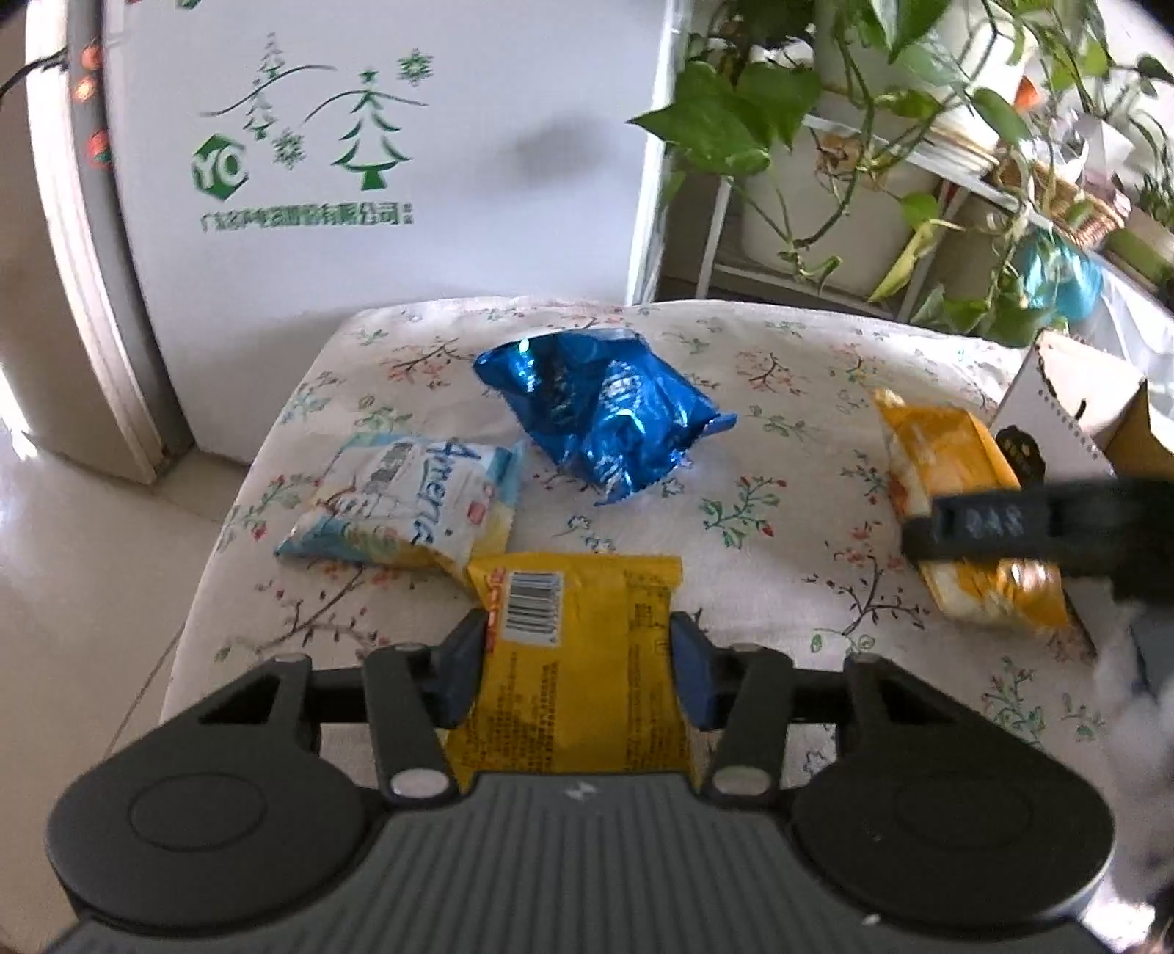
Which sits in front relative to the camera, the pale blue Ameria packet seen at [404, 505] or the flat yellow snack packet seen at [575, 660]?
The flat yellow snack packet.
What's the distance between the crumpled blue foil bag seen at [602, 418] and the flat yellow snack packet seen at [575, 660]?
9 centimeters.
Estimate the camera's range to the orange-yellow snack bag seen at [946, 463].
19 centimeters.
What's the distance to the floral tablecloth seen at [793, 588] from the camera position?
19 centimeters.
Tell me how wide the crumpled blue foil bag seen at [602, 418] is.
8 centimeters.
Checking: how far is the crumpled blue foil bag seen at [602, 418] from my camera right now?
19 centimeters.
